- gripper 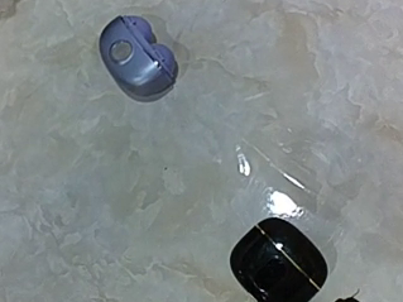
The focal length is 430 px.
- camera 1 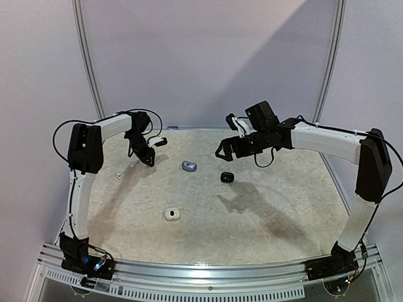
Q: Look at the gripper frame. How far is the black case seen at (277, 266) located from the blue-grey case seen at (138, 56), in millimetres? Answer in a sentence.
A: The blue-grey case seen at (138, 56) lies at a distance from the black case seen at (277, 266) of about 157 millimeters.
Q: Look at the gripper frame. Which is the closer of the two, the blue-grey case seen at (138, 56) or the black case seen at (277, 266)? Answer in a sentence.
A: Comparing the blue-grey case seen at (138, 56) and the black case seen at (277, 266), the smaller distance from the camera belongs to the black case.
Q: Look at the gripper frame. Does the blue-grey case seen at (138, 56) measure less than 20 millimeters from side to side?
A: no
